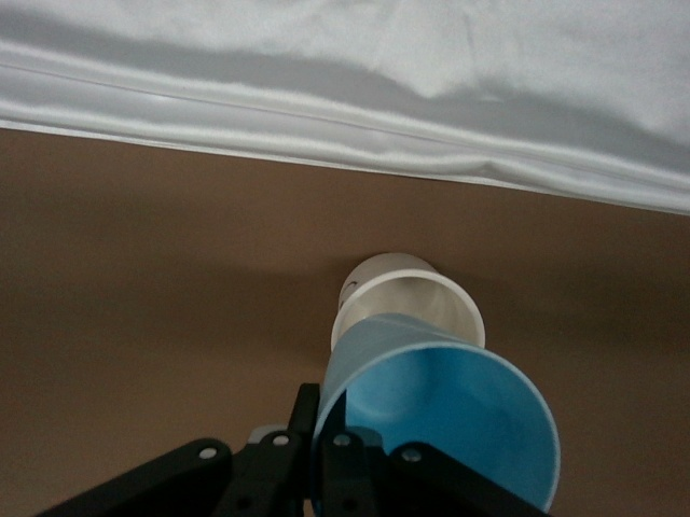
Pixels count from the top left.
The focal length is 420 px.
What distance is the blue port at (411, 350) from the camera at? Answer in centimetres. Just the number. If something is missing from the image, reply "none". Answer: none
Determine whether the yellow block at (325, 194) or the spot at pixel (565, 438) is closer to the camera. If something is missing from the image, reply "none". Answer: none
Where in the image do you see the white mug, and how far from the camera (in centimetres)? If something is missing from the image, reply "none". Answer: (400, 305), 33.5 cm
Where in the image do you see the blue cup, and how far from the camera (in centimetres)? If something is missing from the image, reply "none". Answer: (443, 416), 19.1 cm
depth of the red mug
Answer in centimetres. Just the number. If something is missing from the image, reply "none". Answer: none
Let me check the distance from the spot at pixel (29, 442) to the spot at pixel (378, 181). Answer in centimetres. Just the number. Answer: 37.2
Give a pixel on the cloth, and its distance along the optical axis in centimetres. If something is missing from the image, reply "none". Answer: (355, 75), 29.3 cm
